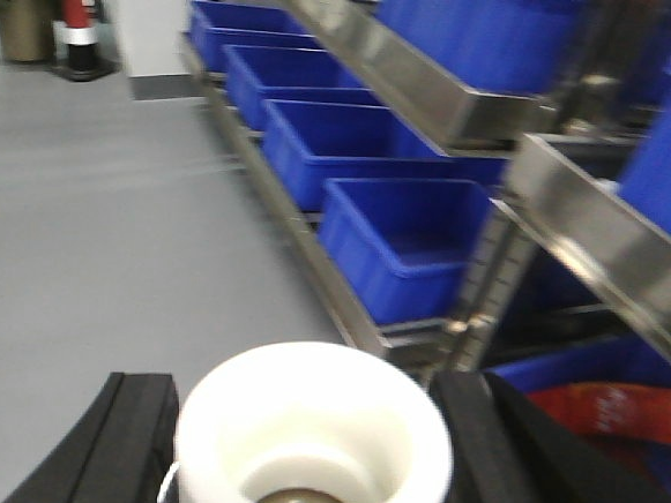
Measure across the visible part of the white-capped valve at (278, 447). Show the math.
Actual span: about 4.6 cm
Endpoints: (174, 447), (450, 447)
Apparent span = 450 - 174 = 276 px
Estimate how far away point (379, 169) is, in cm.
147.6
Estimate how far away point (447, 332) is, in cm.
116.4
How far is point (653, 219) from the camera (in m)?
0.596
